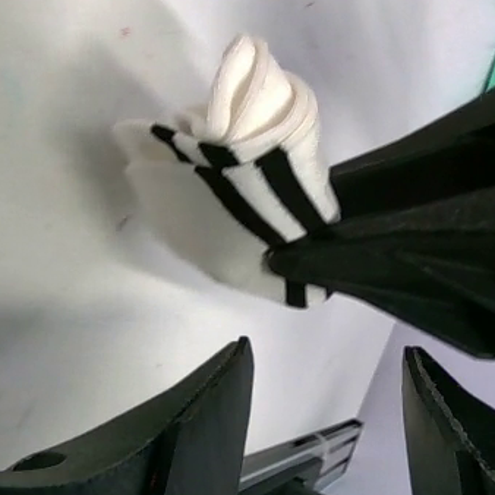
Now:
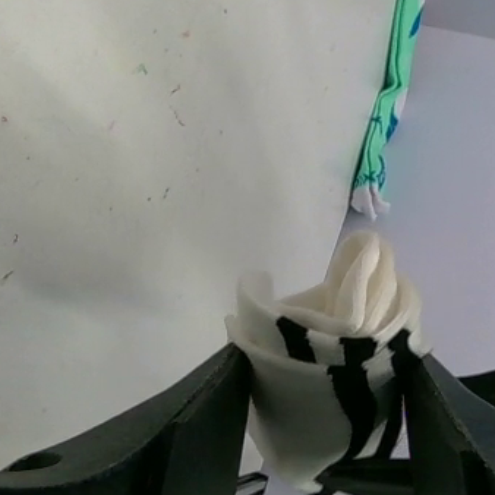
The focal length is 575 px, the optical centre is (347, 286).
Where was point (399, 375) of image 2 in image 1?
moved
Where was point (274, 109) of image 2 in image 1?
[408, 31]
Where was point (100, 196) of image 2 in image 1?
hidden
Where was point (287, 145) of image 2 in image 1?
[416, 75]
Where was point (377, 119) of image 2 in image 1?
out of view
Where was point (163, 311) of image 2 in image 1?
hidden
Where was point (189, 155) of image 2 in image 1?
[318, 83]
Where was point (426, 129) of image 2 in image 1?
out of view
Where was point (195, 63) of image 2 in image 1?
out of view
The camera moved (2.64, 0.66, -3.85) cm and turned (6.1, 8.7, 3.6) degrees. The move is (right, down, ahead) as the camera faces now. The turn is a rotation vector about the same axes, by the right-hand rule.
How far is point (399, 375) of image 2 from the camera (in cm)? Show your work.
In image 1: it moved, so can't triangulate
Estimated depth ≈ 14.3 cm
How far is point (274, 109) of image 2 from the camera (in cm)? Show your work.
In image 1: (408, 31)
Lens distortion: small
With the camera's turn undone = (408, 31) rotated by (-6.1, -8.7, -3.6) degrees = (306, 101)
Parallax in x = 306 − 274 = 32 px
Pixels from centre = 306 − 347 = -41 px
Depth = (focal length × move right − pixels from centre × move ahead) / parallax = (575 × 2.64 − (-41) × (-3.85)) / 32 = (1518 − 157.85) / 32 = 1360.15 / 32 = 42.5 cm
